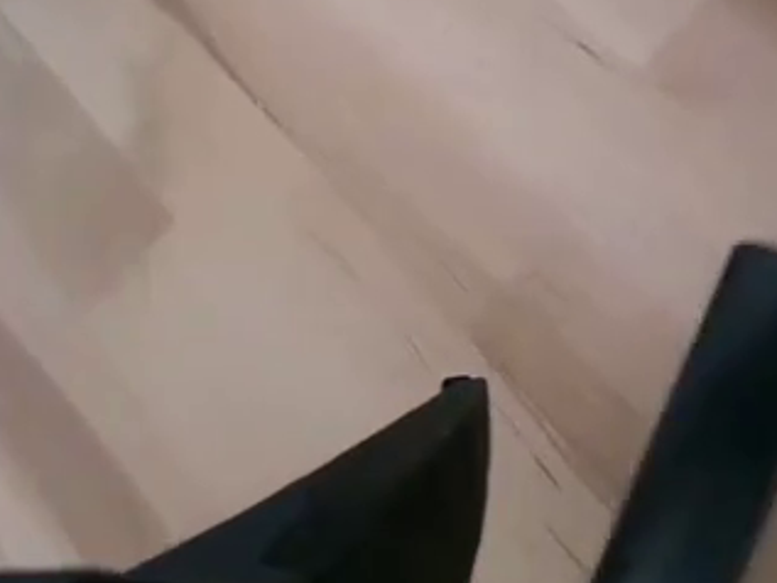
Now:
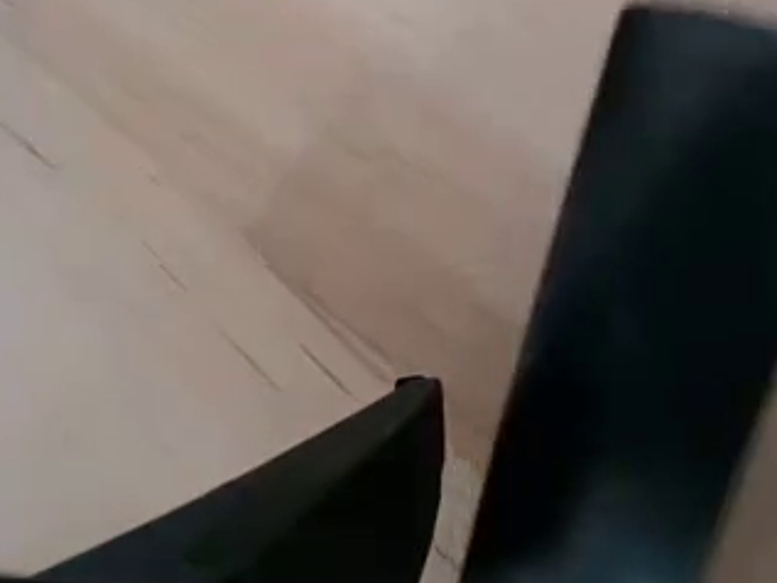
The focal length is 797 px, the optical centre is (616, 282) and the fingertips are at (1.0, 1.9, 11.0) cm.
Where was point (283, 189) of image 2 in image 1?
[493, 303]
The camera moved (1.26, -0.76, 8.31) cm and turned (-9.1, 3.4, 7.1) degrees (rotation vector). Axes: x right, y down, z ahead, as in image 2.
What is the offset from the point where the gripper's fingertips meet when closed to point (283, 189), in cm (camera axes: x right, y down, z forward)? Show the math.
In image 1: (493, 303)
Lens distortion: small
Without the rotation = (493, 303) rotated by (9.1, -3.4, -7.1) degrees = (439, 194)
Parallax in x = 439 - 283 = 156 px
Pixels from centre = 439 - 616 = -177 px
Depth = (focal length * move right - pixels from centre * move ahead) / parallax = (797 * 1.26 - (-177) * 8.31) / 156 = (1004.22 - (-1470.87)) / 156 = 2475.09 / 156 = 15.9 cm
Right of the camera = (x - centre x) * depth / focal length = (283 - 616) * 15.9 / 797 = -6.6 cm
Down from the camera = (y - centre y) * depth / focal length = (189 - 282) * 15.9 / 797 = -1.9 cm
Offset = (right, down, depth) - fingertips = (-6.6, -1.9, 15.9) - (1.0, 1.9, 11.0) = (-7.6, -3.8, 4.9) cm
Between the fingers? no
